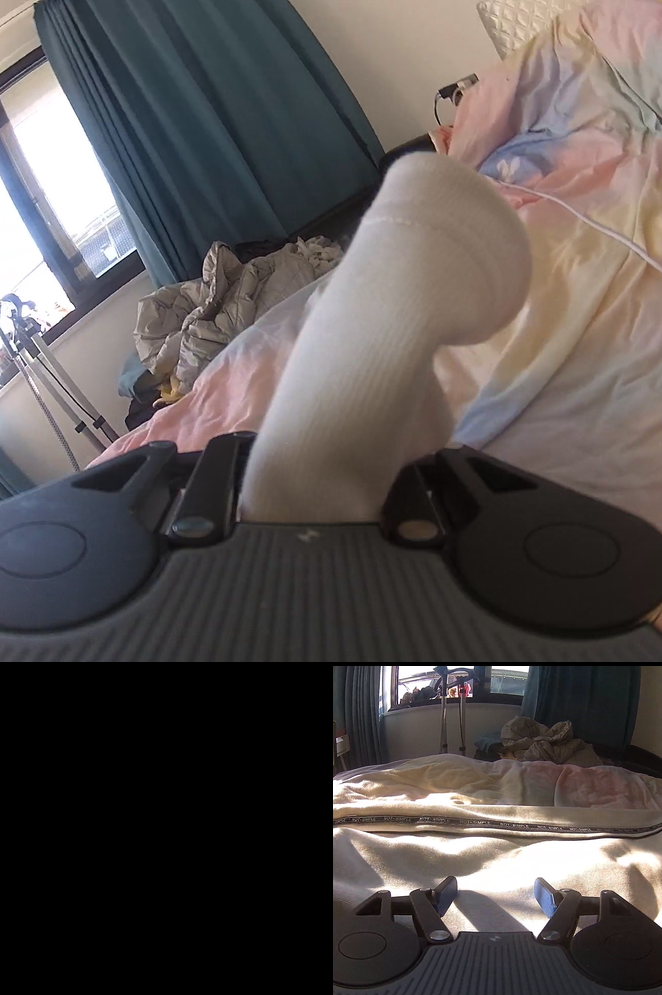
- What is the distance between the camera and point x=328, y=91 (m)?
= 1.59
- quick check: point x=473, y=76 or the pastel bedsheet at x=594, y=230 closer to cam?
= pastel bedsheet at x=594, y=230
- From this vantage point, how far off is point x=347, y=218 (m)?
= 1.66
